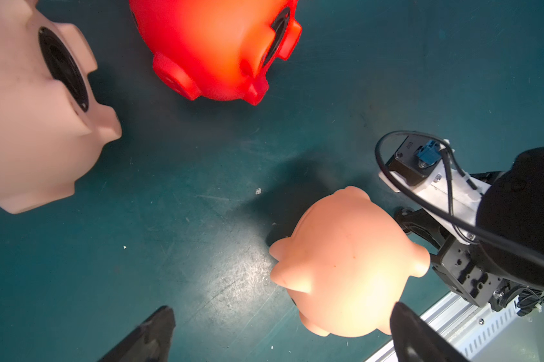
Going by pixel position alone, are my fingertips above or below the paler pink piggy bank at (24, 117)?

below

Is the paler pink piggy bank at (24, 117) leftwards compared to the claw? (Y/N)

Y

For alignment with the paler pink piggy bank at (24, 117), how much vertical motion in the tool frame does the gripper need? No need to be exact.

7 cm up

